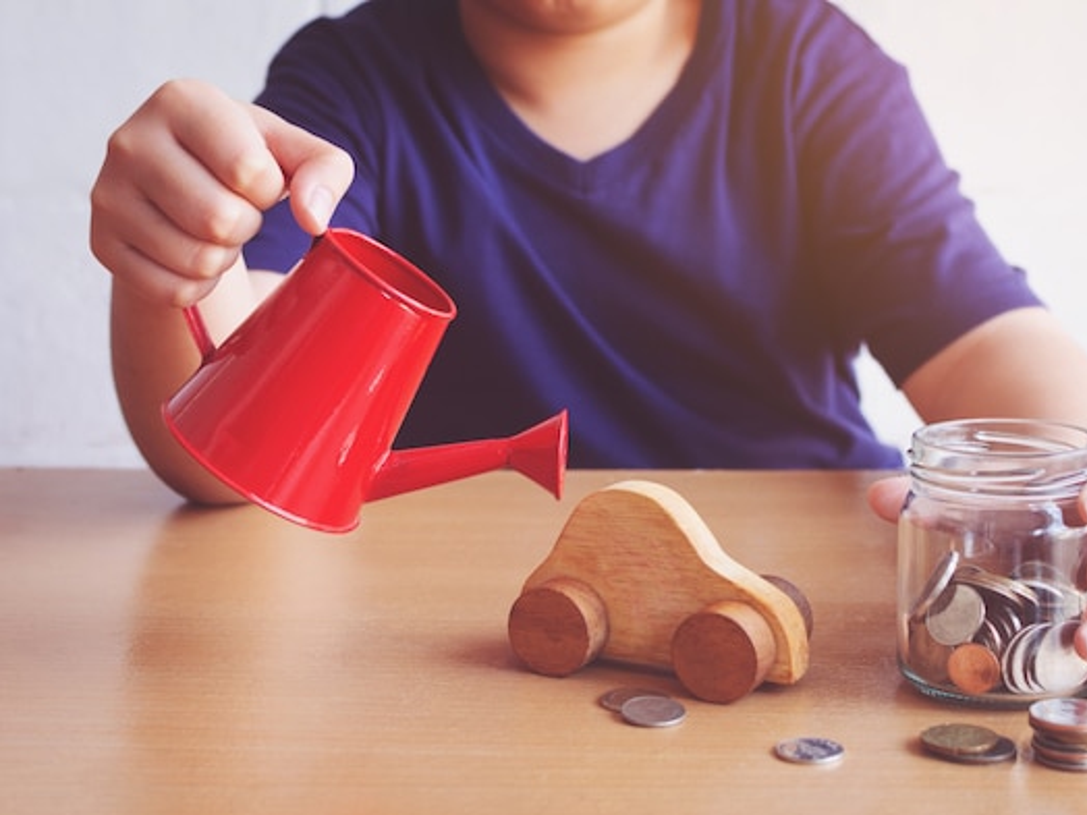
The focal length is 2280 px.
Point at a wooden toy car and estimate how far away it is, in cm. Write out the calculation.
Position in the image: (658, 600)
Opposite edges: (536, 569), (807, 639)
Span in the image = sqrt((807 - 536)^2 + (639 - 569)^2) = 280 px
Real span ≈ 8.6 cm
Depth = focal length * real span / span in the image = 2280 * 8.6 / 280 = 70.0 cm
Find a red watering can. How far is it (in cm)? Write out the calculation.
Position in the image: (337, 392)
Opposite edges: (191, 380), (565, 413)
Span in the image = sqrt((565 - 191)^2 + (413 - 380)^2) = 375 px
Real span ≈ 11.2 cm
Depth = focal length * real span / span in the image = 2280 * 11.2 / 375 = 68.1 cm
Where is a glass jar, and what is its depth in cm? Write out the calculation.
Position in the image: (996, 560)
Opposite edges: (990, 704), (1002, 419)
Span in the image = sqrt((1002 - 990)^2 + (704 - 419)^2) = 285 px
Real span ≈ 8.6 cm
Depth = focal length * real span / span in the image = 2280 * 8.6 / 285 = 68.8 cm
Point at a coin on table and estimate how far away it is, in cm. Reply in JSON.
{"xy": [1075, 757], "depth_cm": 62.8}
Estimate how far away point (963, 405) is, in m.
0.997
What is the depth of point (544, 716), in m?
0.667
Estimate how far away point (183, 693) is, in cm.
68.5
